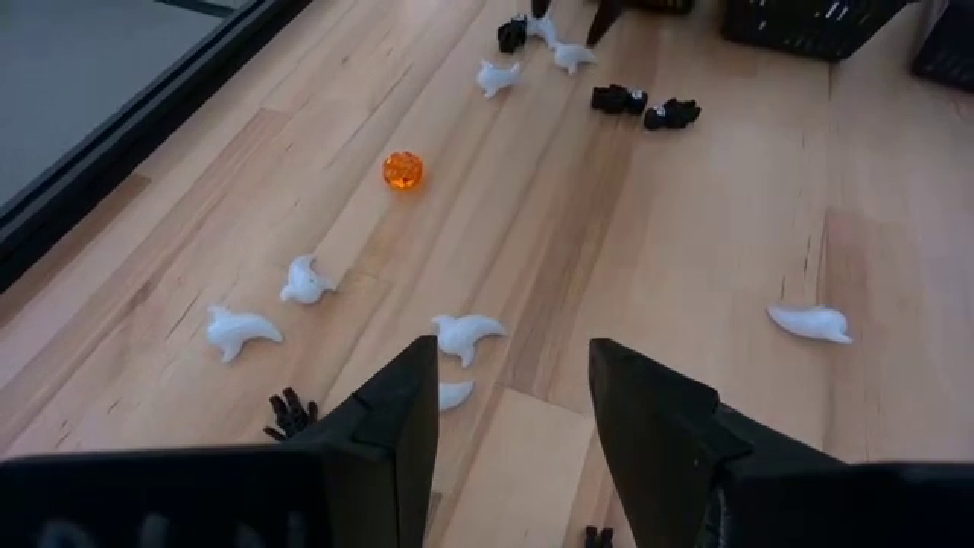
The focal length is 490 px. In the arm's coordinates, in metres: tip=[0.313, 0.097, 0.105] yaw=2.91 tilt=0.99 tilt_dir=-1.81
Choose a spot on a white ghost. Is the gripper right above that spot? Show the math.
White ghost: pixel (816, 321)
Spot straight below the gripper: (516, 488)
Gap right in the picture ≈ 0.144 m
Gap up in the picture ≈ 0.071 m
Picture right, in the arm's axes = (cos(yaw), sin(yaw)) = (cos(2.91), sin(2.91)) = (-0.973, 0.230)
Picture up, in the arm's axes = (-sin(yaw), cos(yaw)) = (-0.230, -0.973)
Move = gap right × picture right + gap up × picture up = 0.144 × (-0.973, 0.230) + 0.071 × (-0.230, -0.973) = (-0.156, -0.036) m
New position = tip + move = (0.313, 0.097) + (-0.156, -0.036) = (0.157, 0.061) m
Distance to move = √((-0.156)² + (-0.036)²) = 0.160 m
Lined up (within 0.02 m)? 0.160 ≥ 0.02, so no
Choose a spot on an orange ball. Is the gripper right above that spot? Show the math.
Orange ball: pixel (404, 165)
Spot straight below the gripper: (516, 488)
Gap right in the picture ≈ -0.059 m
Gap up in the picture ≈ 0.168 m
Picture right, in the arm's axes = (cos(yaw), sin(yaw)) = (cos(2.91), sin(2.91)) = (-0.973, 0.230)
Picture up, in the arm's axes = (-sin(yaw), cos(yaw)) = (-0.230, -0.973)
Move = gap right × picture right + gap up × picture up = -0.059 × (-0.973, 0.230) + 0.168 × (-0.230, -0.973) = (0.019, -0.177) m
New position = tip + move = (0.313, 0.097) + (0.019, -0.177) = (0.332, -0.080) m
Distance to move = √(0.019² + (-0.177)²) = 0.178 m
Lined up (within 0.02 m)? 0.178 ≥ 0.02, so no
